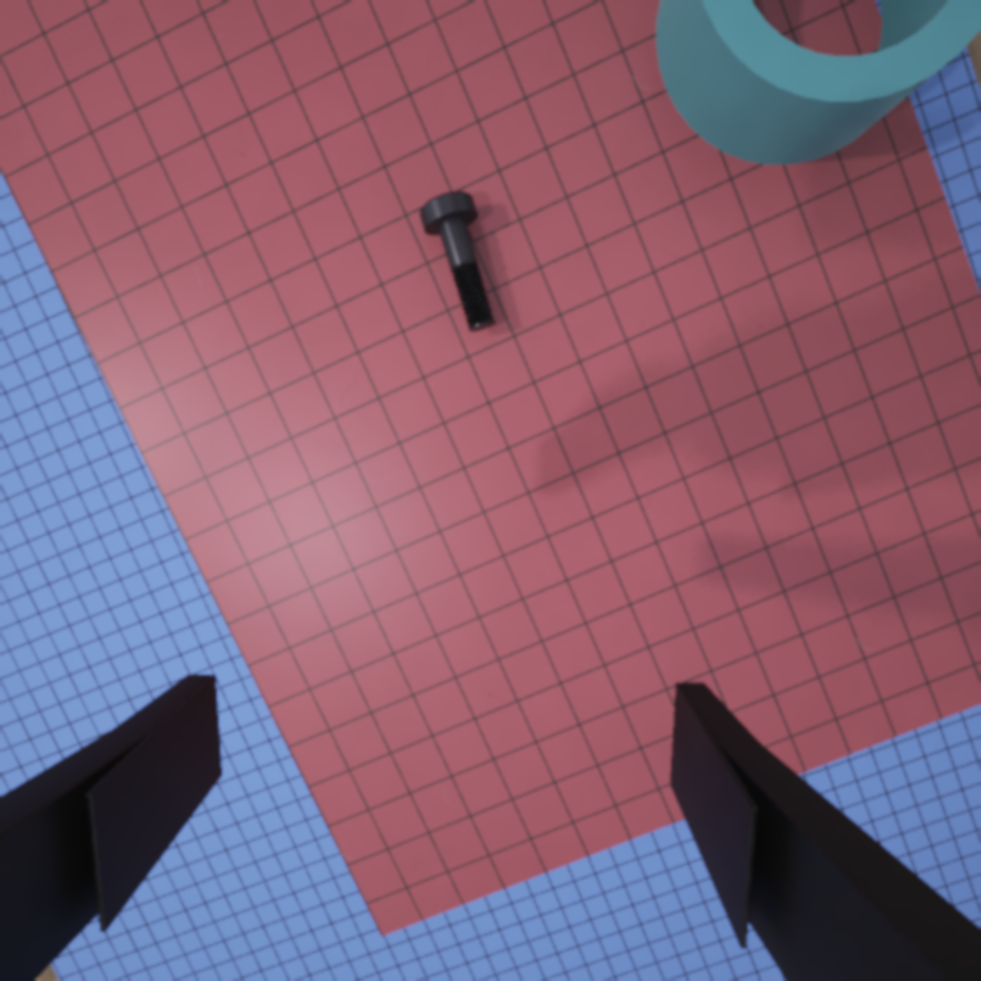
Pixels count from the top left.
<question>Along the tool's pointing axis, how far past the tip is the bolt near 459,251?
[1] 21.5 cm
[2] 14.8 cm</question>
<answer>2</answer>
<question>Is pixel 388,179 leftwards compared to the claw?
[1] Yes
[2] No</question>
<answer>1</answer>
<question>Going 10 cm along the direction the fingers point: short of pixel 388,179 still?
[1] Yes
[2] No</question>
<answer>1</answer>
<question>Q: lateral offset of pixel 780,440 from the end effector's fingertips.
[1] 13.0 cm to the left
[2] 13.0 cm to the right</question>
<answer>2</answer>
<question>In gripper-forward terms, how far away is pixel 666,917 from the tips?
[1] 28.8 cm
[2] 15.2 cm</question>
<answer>2</answer>
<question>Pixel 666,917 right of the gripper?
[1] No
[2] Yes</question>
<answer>2</answer>
